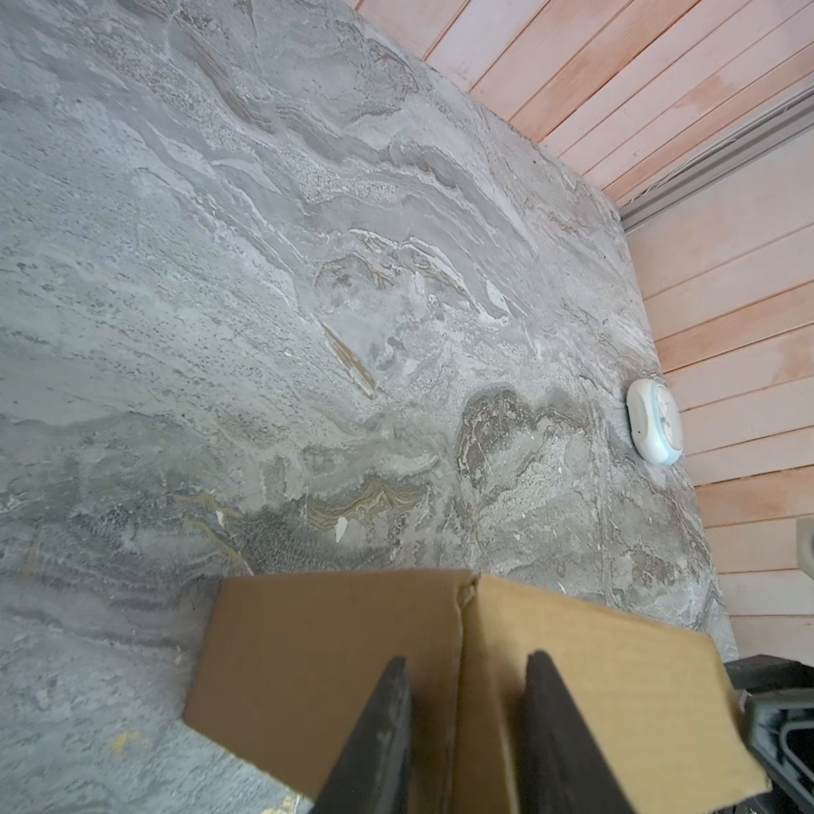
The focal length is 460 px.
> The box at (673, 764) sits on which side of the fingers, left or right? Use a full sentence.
To line up with the box at (673, 764), the gripper must shift right.
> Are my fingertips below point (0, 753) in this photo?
No.
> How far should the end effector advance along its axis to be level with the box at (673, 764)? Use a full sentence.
Counting only the direction the gripper points, the box at (673, 764) is ahead of the jaw tips by 15 mm.
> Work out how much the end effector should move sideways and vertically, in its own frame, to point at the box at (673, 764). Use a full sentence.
It's 62 mm to the right and 57 mm down in the gripper's frame.
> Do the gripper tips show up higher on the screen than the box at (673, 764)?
Yes.
